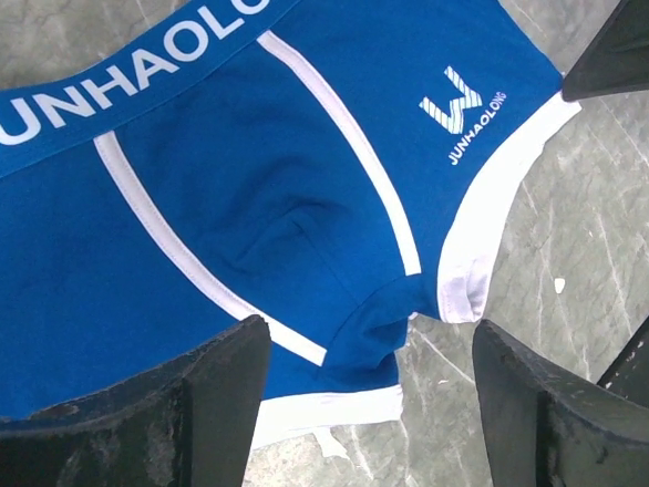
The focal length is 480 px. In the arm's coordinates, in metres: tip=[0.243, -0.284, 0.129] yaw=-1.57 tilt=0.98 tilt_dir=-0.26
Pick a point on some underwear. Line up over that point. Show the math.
Underwear: at (270, 171)
Where the gripper would land: (303, 309)
Error right in the image ≈ -0.019 m
Error up in the image ≈ 0.069 m
Image right, in the arm's axes = (cos(yaw), sin(yaw)) = (cos(-1.57), sin(-1.57)) = (0.001, -1.000)
Image up, in the arm's axes = (-sin(yaw), cos(yaw)) = (1.000, 0.001)
Move = error right × image right + error up × image up = -0.019 × (0.001, -1.000) + 0.069 × (1.000, 0.001) = (0.069, 0.019) m
New position = tip + move = (0.243, -0.284) + (0.069, 0.019) = (0.312, -0.265) m
Distance to move = √(0.069² + 0.019²) = 0.072 m
Lined up already (within 0.02 m)? 0.072 ≥ 0.02, so no
